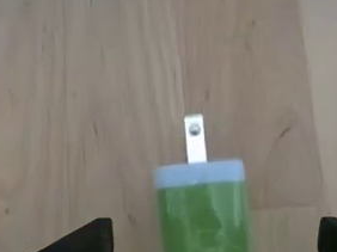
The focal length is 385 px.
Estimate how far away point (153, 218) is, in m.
0.145
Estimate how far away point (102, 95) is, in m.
0.155
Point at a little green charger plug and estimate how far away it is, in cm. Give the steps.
Pixel: (206, 219)
Endpoints: (158, 201), (246, 192)
Apparent size = √((246 − 158)² + (201 − 192)²) = 88 px
Real size ≈ 2.7 cm
Distance = focal length × real size / apparent size = 385 × 2.7 / 88 = 11.8 cm
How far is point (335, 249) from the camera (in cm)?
9.5
